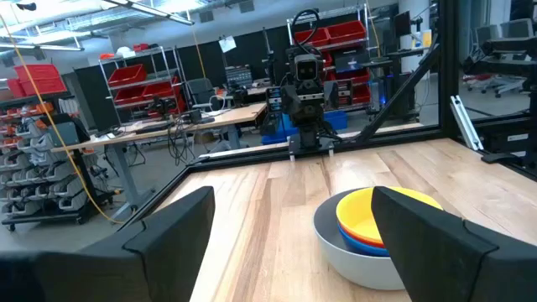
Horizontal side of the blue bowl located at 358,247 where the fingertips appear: left
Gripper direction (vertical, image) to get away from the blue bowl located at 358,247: up.
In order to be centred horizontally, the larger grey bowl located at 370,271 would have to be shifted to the left.
